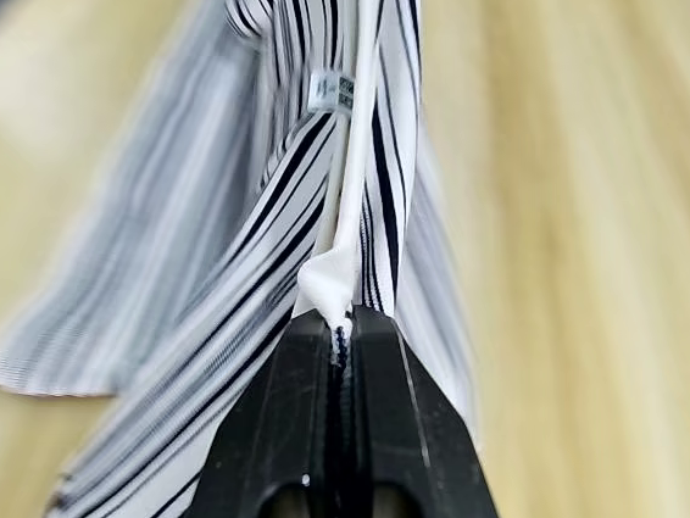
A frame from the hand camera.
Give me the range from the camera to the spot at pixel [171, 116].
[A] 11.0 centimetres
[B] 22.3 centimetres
B
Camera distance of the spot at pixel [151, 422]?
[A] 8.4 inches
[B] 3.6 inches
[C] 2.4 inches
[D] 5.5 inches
D
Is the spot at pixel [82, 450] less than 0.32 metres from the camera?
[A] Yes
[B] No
A
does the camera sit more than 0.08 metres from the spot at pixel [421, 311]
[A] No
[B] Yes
B
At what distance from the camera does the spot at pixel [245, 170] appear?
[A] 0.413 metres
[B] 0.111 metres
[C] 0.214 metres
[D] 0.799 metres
C
